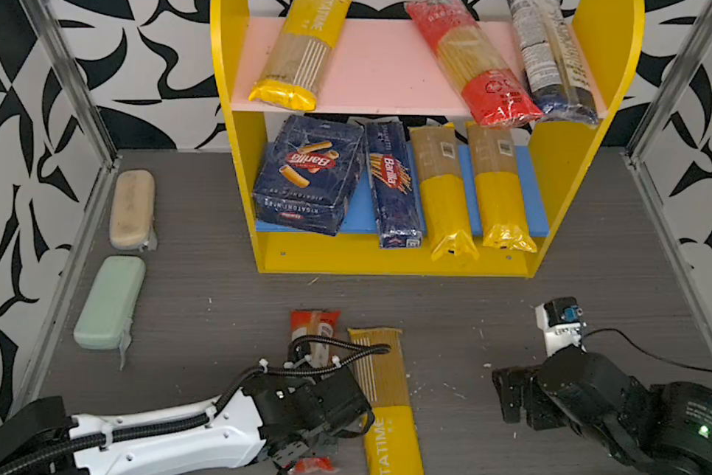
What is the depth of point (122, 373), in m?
0.910
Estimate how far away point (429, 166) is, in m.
0.981
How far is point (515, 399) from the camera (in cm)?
65.2
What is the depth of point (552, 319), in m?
0.646
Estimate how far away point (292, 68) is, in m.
0.717
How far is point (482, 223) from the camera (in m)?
0.921
